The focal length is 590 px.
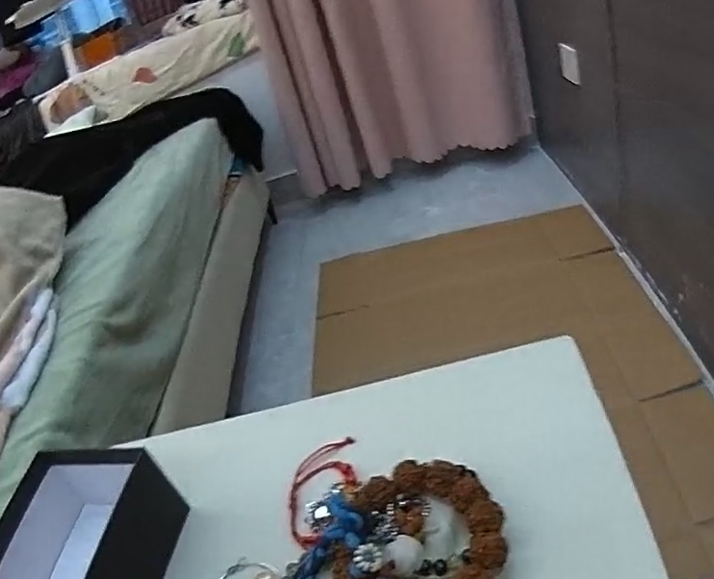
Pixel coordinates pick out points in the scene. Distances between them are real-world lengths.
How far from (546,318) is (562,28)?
69.6 cm

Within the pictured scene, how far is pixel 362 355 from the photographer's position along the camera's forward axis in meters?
1.143

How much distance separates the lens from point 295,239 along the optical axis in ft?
5.448

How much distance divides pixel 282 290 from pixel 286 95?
55.5 centimetres

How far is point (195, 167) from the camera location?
1.133 m

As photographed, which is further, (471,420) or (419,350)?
(419,350)

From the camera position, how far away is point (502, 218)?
144.3 cm

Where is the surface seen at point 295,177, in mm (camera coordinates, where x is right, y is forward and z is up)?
(-189, 1800, 347)

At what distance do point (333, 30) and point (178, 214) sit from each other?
793mm

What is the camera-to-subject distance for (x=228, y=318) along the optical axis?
3.620ft

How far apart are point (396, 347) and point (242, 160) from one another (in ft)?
2.202

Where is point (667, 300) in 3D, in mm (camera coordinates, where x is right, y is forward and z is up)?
(564, 987, 0)

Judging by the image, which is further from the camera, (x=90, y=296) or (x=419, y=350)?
(x=419, y=350)

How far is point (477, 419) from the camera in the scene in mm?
337

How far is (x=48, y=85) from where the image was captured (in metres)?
1.997

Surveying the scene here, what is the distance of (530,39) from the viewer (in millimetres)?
1515

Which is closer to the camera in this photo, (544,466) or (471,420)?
(544,466)

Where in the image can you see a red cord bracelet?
[312,470]

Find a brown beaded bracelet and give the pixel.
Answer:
(484,518)
